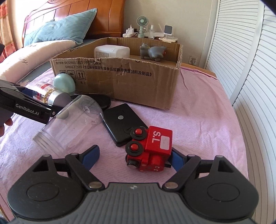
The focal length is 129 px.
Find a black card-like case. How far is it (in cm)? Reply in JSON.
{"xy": [124, 125], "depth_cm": 17.8}
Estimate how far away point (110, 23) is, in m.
0.901
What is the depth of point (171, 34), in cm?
84.0
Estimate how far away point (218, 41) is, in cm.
73.7
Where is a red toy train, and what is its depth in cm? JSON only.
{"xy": [151, 149], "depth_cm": 12.7}
